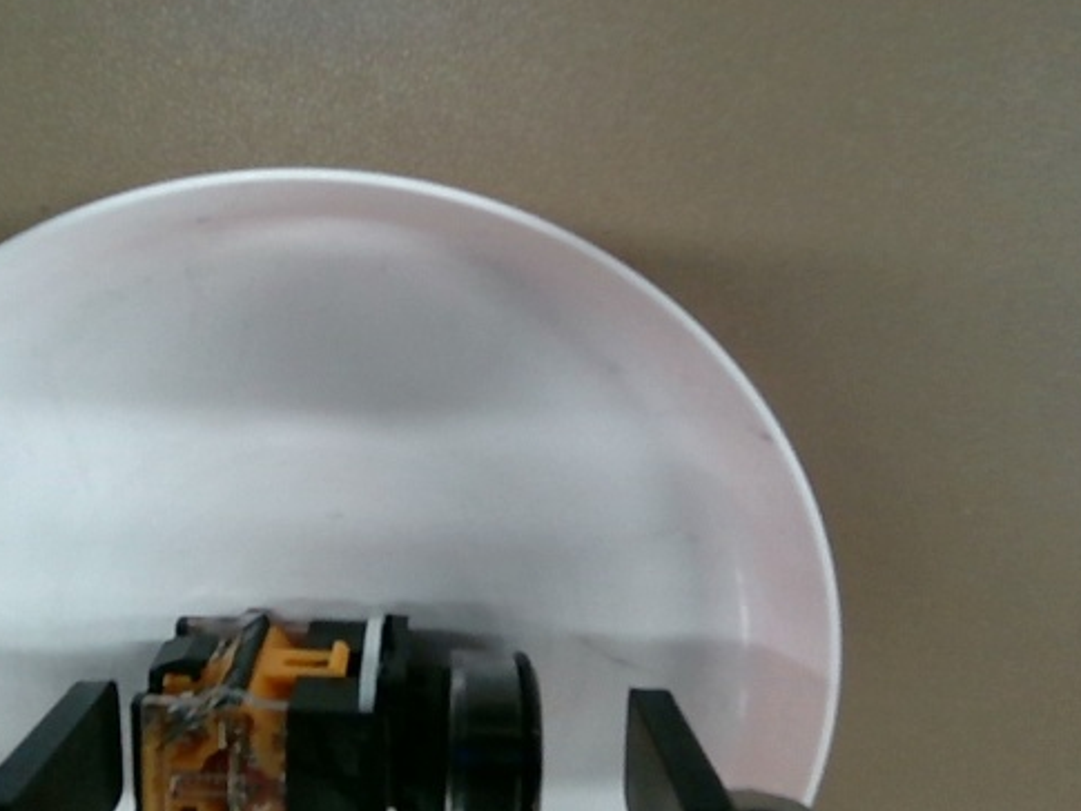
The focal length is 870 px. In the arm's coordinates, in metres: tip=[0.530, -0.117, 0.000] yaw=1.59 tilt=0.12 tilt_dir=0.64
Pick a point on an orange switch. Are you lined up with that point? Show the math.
Orange switch: pixel (324, 751)
Spot straight below the gripper: (381, 710)
Error right in the picture ≈ -0.009 m
Error up in the picture ≈ 0.008 m (as if seen from straight overhead; perspective puts the point's pixel below the landing spot)
Picture right, in the arm's axes = (cos(yaw), sin(yaw)) = (cos(1.59), sin(1.59)) = (-0.019, 1.000)
Picture up, in the arm's axes = (-sin(yaw), cos(yaw)) = (-1.000, -0.019)
Move = error right * picture right + error up * picture up = -0.009 * (-0.019, 1.000) + 0.008 * (-1.000, -0.019) = (-0.008, -0.009) m
Target = tip + move = (0.530, -0.117) + (-0.008, -0.009) = (0.522, -0.126) m
Distance to move = sqrt((-0.008)^2 + (-0.009)^2) = 0.012 m
Lined up (within 0.02 m)? 0.012 < 0.02, so yes
